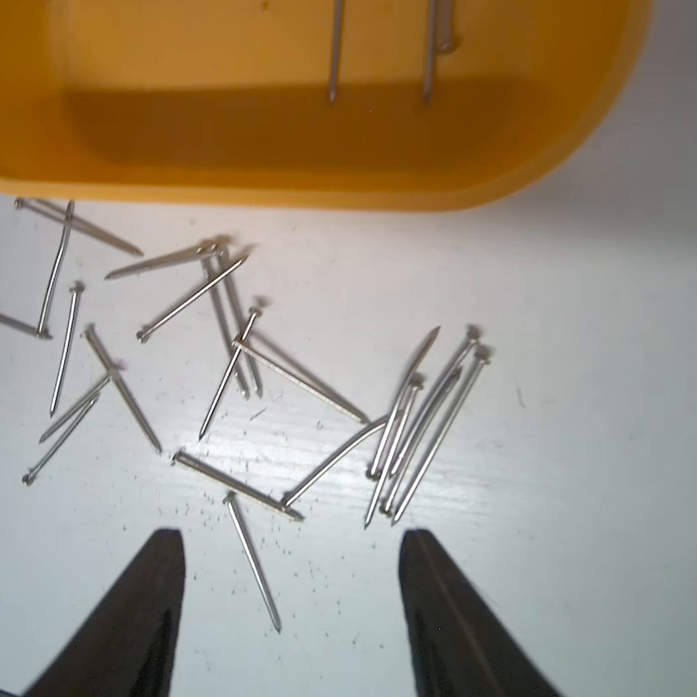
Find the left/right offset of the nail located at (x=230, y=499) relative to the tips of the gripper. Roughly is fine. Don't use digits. Left by thirty-two millimetres.
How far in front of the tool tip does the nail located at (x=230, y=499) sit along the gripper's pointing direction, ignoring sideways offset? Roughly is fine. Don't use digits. Ninety-seven millimetres.
